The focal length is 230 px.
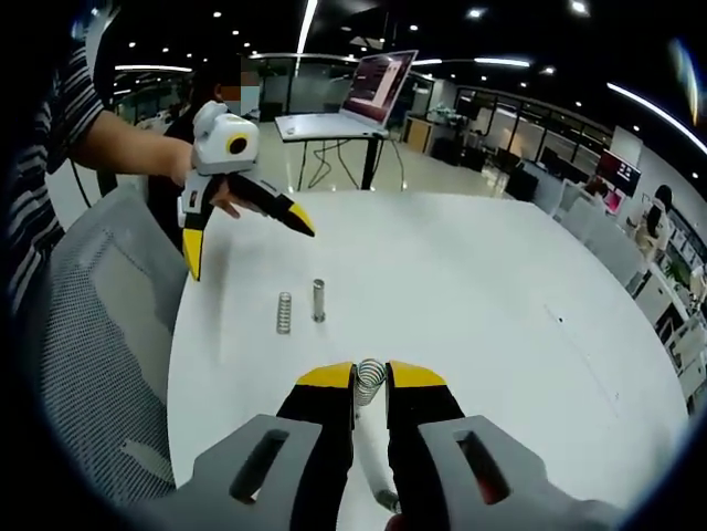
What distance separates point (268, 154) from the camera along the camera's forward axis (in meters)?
3.166

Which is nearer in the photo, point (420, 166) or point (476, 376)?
point (476, 376)

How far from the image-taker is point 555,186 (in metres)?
2.848

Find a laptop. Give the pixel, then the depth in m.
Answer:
(376, 90), 0.531 m

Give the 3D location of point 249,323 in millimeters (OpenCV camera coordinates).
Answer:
(-132, 72, 245)

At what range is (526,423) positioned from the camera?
0.562 ft

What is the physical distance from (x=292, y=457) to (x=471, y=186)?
4.396 metres

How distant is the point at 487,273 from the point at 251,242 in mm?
420

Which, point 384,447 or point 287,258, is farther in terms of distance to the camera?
point 287,258

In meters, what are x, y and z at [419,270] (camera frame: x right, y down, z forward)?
(0.091, 0.014, 0.366)

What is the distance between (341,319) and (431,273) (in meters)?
0.169

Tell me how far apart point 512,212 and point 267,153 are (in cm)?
355.3

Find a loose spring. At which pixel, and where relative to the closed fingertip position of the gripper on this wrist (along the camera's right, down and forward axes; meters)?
(284, 313), offset (-0.095, -0.001, 0.134)

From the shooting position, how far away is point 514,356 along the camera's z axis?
0.249 meters

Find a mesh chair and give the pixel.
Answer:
(101, 333)

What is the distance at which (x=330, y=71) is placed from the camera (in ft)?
13.514

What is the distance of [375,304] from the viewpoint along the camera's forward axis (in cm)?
29.8

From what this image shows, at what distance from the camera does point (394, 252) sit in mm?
394

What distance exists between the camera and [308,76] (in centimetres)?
407.2

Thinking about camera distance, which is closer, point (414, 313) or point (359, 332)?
point (359, 332)
